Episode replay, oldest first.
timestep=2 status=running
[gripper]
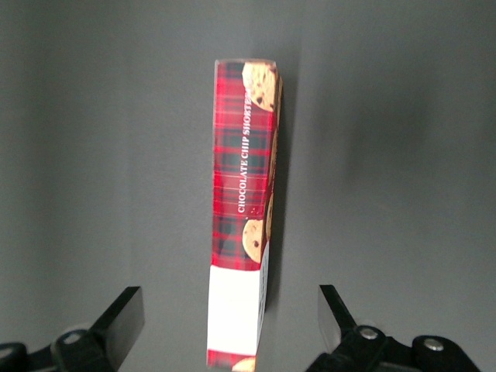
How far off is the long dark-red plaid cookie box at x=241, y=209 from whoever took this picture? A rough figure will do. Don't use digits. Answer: two hundred eighteen millimetres
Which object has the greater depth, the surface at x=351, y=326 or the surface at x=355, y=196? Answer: the surface at x=355, y=196
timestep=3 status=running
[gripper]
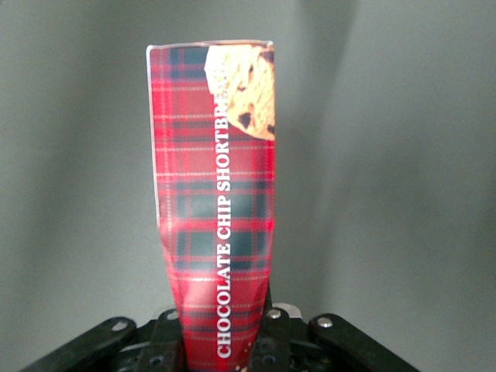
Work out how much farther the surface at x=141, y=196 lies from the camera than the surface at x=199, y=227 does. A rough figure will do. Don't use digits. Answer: one hundred ninety millimetres
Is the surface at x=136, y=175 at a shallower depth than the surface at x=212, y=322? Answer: no
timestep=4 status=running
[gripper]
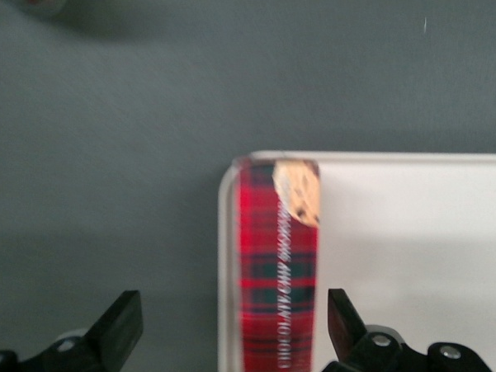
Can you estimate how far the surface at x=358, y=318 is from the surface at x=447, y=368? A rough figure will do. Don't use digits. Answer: thirty-three millimetres
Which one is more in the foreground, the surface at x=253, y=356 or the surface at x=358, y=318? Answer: the surface at x=358, y=318
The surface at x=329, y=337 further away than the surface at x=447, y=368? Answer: yes
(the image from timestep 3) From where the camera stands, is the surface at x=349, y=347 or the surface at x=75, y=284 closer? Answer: the surface at x=349, y=347
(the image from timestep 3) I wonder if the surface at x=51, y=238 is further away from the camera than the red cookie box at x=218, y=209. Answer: yes
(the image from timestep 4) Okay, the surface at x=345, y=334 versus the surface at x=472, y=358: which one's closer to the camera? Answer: the surface at x=472, y=358
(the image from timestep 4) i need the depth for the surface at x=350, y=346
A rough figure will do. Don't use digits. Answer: one hundred eleven millimetres
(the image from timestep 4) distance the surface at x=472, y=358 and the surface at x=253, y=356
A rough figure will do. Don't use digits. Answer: ninety-five millimetres
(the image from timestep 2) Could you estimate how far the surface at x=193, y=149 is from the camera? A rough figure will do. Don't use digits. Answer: three hundred three millimetres
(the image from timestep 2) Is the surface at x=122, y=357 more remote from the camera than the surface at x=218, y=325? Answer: no
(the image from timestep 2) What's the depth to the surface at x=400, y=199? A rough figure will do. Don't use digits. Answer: two hundred ninety-two millimetres
